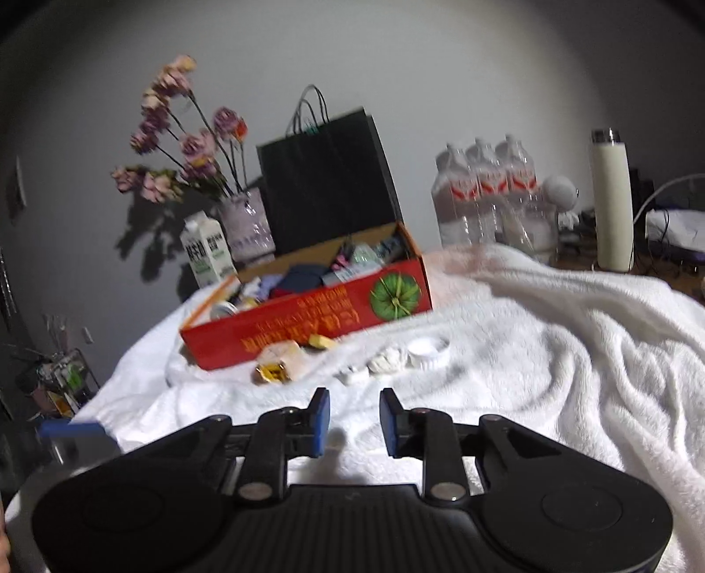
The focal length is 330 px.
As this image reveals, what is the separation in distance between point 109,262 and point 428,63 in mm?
1233

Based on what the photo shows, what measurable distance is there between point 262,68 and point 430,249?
1.941 ft

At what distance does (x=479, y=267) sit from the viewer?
40.3 centimetres

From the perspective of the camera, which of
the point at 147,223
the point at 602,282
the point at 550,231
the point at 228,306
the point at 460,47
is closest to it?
the point at 602,282

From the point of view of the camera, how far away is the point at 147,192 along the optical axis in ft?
1.787

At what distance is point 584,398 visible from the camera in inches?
7.09

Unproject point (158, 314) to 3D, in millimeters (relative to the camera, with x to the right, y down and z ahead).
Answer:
(-696, -11, 1024)

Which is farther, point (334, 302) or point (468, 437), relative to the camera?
point (334, 302)

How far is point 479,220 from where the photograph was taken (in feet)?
2.101

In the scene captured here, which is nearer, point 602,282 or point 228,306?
point 602,282

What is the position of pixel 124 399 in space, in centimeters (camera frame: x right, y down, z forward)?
(-34.5, 12.4, 39.6)

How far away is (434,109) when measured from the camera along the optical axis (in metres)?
0.559

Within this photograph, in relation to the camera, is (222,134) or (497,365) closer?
(497,365)

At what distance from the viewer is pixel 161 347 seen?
0.490 m

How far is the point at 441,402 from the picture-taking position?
0.214 m

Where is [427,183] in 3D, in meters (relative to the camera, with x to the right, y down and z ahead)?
(0.154, -0.284, 0.641)

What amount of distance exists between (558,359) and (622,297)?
7.7 centimetres

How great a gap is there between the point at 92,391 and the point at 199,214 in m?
1.593

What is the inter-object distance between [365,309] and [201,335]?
0.212 m

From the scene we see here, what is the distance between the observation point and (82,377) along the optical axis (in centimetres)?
130.3

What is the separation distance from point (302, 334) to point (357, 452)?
20.1 centimetres

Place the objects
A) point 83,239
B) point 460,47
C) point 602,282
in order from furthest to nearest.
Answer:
point 83,239
point 460,47
point 602,282

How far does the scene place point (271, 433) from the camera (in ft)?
0.260
